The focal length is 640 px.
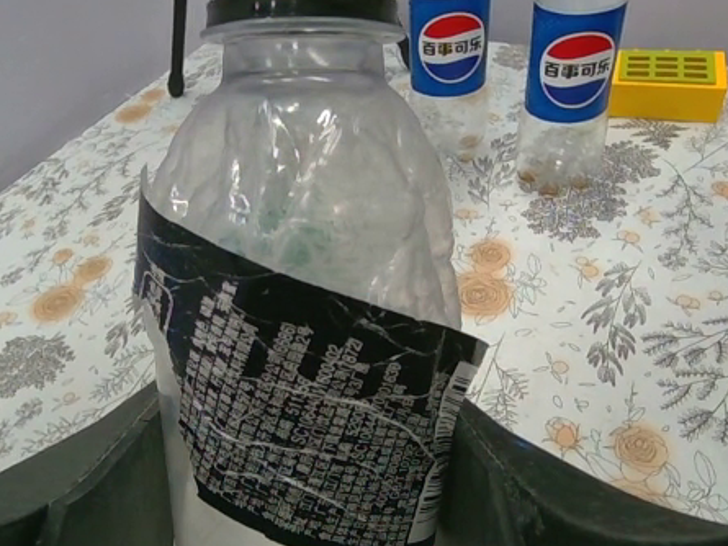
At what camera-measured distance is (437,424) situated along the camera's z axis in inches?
3.95

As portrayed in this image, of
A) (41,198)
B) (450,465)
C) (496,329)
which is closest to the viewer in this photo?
(450,465)

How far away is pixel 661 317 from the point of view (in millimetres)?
415

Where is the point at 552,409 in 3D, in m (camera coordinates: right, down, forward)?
(0.107, 0.078, 0.371)

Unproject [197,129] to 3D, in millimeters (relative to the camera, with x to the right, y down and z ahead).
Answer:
(-25, -21, 96)

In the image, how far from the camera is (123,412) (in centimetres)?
11.1

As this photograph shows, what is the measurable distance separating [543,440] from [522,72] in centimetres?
43.1

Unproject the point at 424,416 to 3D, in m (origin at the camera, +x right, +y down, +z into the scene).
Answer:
(0.009, 0.022, 0.097)

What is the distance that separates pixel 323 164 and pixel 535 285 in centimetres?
37.6

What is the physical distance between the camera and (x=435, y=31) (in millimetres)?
480

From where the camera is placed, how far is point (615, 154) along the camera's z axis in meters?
0.549

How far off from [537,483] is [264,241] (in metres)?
0.049

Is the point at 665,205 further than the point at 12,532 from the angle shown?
Yes

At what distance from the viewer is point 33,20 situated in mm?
618

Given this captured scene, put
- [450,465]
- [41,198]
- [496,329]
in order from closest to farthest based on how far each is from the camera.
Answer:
[450,465] → [496,329] → [41,198]

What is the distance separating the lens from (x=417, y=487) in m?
0.102

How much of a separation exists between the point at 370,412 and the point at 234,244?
0.031 meters

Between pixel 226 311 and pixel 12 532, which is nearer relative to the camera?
pixel 12 532

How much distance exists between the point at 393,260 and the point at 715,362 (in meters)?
0.360

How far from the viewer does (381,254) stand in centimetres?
9.2

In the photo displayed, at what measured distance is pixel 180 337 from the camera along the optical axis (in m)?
0.094

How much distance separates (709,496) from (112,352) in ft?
1.207

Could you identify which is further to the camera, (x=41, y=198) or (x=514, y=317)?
(x=41, y=198)
